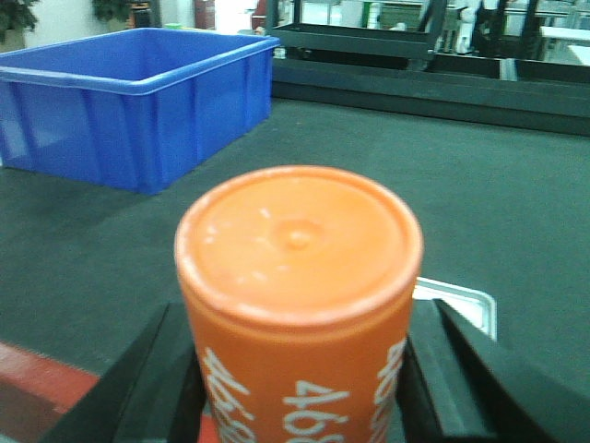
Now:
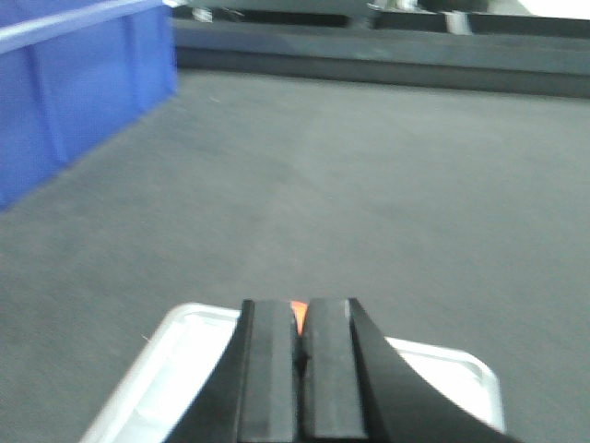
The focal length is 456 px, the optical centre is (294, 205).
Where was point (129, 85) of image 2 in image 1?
[241, 108]
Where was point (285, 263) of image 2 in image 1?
hidden
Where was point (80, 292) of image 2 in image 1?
hidden
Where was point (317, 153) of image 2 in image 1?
[380, 167]
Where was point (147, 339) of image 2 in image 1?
hidden
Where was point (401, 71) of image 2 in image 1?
[450, 109]
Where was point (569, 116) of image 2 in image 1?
[588, 153]
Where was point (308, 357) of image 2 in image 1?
moved
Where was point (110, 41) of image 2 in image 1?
[234, 76]
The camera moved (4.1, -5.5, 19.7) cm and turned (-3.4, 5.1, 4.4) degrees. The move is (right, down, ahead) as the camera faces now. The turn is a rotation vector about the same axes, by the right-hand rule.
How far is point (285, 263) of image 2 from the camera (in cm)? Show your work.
Match in image 1: hidden, so can't triangulate
Depth by eye ≈ 41.4 cm
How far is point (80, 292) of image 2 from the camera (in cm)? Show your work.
Match in image 1: hidden, so can't triangulate
Depth by eye ≈ 37.9 cm
